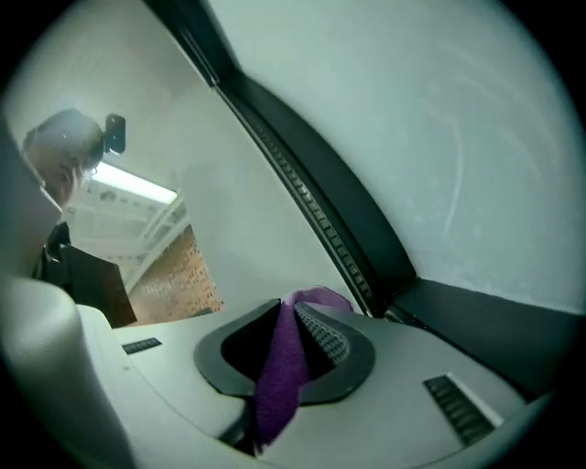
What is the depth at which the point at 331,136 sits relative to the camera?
6.99 inches

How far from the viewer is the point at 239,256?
318 millimetres

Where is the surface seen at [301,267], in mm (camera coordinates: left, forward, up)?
(-17, 288, -72)

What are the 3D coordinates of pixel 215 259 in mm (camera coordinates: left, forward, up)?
(202, 328, -69)

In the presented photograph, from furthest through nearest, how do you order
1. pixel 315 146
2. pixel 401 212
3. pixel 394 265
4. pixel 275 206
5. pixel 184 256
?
pixel 184 256
pixel 275 206
pixel 315 146
pixel 394 265
pixel 401 212

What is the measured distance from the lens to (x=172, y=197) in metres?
1.276

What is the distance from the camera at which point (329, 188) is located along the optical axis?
0.198 m

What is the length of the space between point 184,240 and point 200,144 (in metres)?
1.575

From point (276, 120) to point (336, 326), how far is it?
1.047 feet

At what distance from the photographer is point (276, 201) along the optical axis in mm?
311

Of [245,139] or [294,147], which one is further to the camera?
[245,139]

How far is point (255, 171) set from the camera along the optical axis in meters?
0.330

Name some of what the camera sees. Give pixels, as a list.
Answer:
- purple cloth (278,381)

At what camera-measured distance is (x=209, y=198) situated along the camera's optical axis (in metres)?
0.350

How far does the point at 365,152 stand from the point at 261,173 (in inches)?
10.08

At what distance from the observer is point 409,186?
10.6 cm

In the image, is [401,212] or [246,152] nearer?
[401,212]

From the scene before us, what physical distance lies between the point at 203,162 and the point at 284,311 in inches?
19.09
